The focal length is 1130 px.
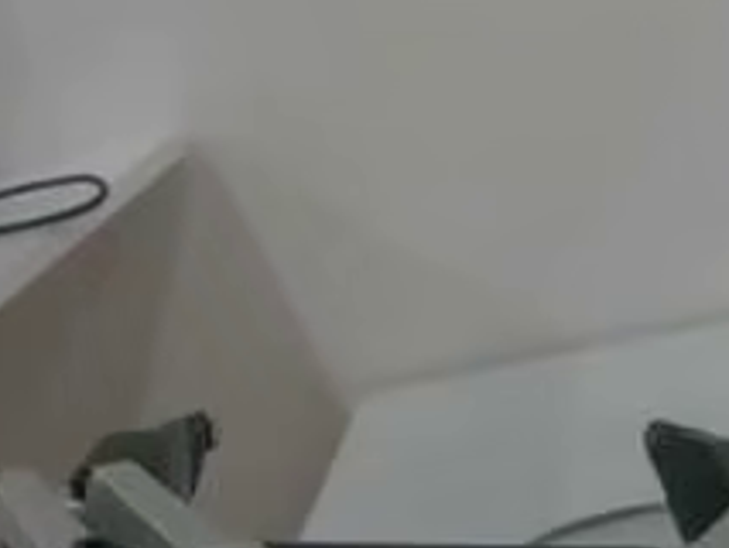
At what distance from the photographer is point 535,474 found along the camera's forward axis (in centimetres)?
60.6

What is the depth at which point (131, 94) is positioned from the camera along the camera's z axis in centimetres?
73.8

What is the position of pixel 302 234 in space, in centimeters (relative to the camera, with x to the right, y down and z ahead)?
(-4.0, -2.7, 74.7)

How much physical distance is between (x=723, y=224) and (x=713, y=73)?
9.3cm

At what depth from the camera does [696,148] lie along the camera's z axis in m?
0.668

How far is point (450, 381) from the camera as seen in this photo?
73.4 cm

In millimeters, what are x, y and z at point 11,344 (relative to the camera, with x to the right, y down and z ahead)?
(-254, 49, 828)

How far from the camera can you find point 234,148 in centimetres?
73.6

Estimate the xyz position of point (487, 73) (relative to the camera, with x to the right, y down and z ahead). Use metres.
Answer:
(0.076, -0.123, 0.680)

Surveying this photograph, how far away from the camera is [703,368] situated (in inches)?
25.71

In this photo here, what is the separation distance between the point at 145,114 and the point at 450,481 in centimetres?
31.1

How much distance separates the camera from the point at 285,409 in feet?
2.612

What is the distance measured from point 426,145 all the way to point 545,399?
171 mm

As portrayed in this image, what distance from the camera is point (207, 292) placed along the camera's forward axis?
2.551 feet

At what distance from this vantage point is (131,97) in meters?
0.739
